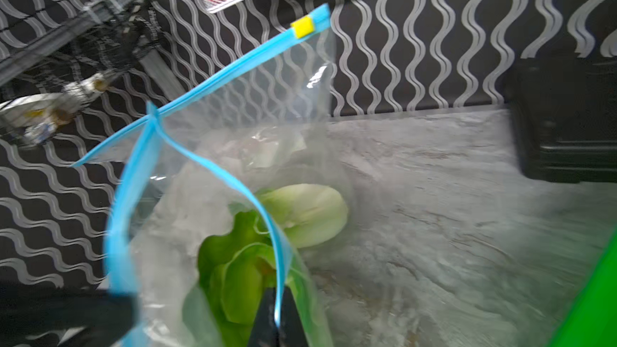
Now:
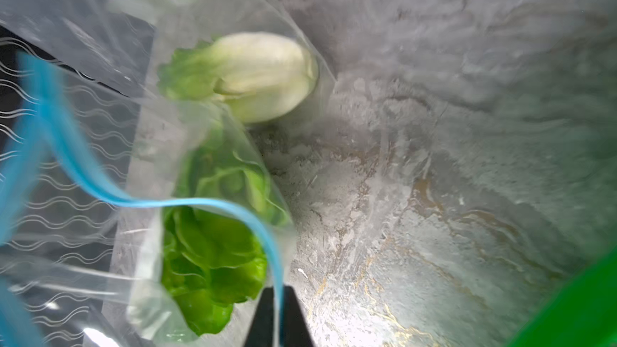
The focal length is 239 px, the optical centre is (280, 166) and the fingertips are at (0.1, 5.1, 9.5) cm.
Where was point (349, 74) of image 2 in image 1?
[362, 234]
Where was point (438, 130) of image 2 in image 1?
[423, 297]
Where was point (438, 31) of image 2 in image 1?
[422, 229]
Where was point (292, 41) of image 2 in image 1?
[337, 191]
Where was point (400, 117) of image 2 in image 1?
[397, 278]
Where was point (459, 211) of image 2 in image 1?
out of view
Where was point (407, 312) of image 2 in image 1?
out of view
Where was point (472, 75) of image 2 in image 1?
[444, 266]
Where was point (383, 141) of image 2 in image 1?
[384, 293]
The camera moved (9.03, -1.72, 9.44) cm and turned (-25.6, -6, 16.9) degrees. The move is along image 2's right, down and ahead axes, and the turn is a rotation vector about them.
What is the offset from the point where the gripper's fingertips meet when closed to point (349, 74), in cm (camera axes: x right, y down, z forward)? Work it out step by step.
In image 1: (362, 234)
Lens distortion: small
With the camera's turn undone = (362, 234) rotated by (25.6, 6, -16.9) degrees = (392, 95)
Parallax in x = 392 - 349 = 43 px
Pixels from centre = 392 - 280 = 112 px
Depth = (focal length * move right - pixels from centre * move ahead) / parallax = (239 * 9.03 - 112 * 9.44) / 43 = (2158.17 - 1057.28) / 43 = 1100.89 / 43 = 25.6 cm
Right of the camera ~ 7.4 cm
Down from the camera ~ -9.3 cm
Offset = (right, down, depth) - fingertips = (7.4, -9.3, 25.6) - (0.1, 5.1, 9.5) = (7.3, -14.4, 16.1) cm
Would closing now pinch that exact spot? no
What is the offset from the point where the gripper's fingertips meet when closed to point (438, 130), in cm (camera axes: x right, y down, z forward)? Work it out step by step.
In image 1: (423, 297)
Lens distortion: small
With the camera's turn undone = (423, 297) rotated by (25.6, 6, -16.9) degrees = (460, 137)
Parallax in x = 460 - 438 = 22 px
Pixels from centre = 460 - 280 = 180 px
Depth = (focal length * move right - pixels from centre * move ahead) / parallax = (239 * 9.03 - 180 * 9.44) / 22 = (2158.17 - 1699.2) / 22 = 458.97 / 22 = 20.9 cm
Right of the camera ~ 13.9 cm
Down from the camera ~ -3.0 cm
Offset = (right, down, depth) - fingertips = (13.9, -3.0, 20.9) - (0.1, 5.1, 9.5) = (13.8, -8.1, 11.4) cm
Would closing now pinch that exact spot? no
